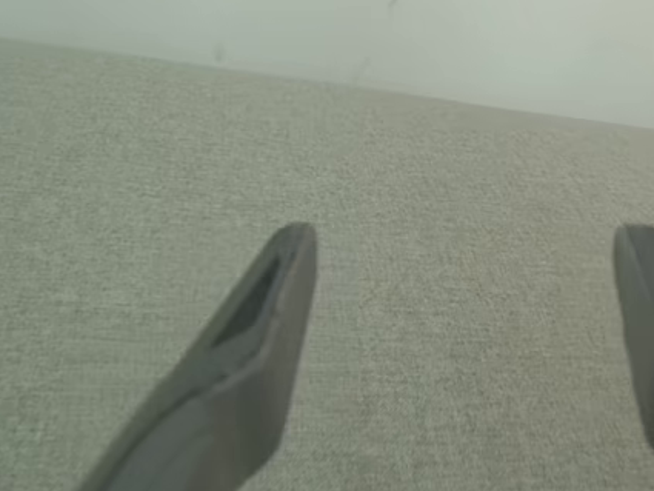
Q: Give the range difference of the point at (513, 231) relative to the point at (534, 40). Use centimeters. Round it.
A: Estimated -27 centimeters.
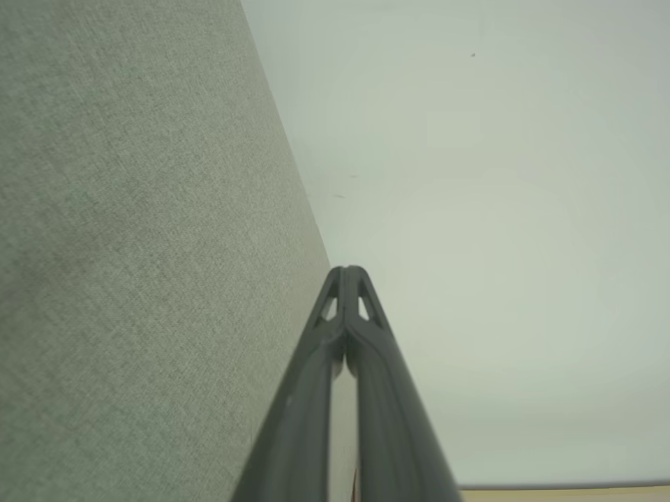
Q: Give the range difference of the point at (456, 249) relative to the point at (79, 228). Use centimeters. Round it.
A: Estimated 52 centimeters.
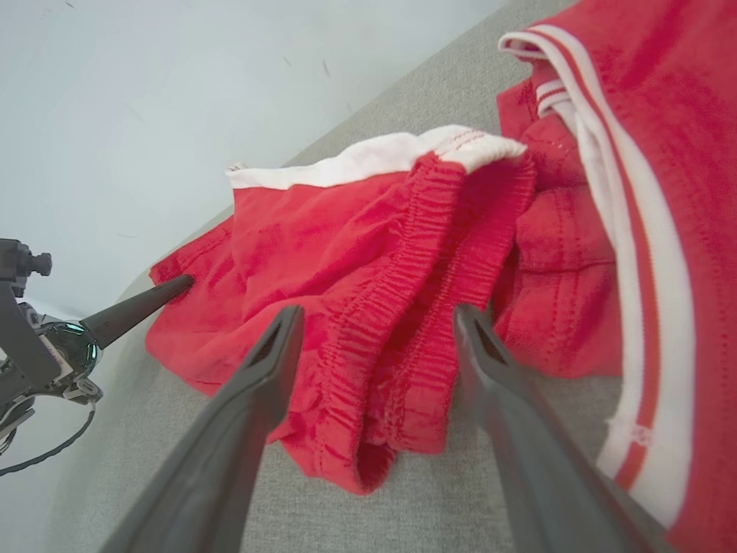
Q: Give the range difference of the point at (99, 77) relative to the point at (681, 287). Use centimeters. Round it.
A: Estimated 42 centimeters.
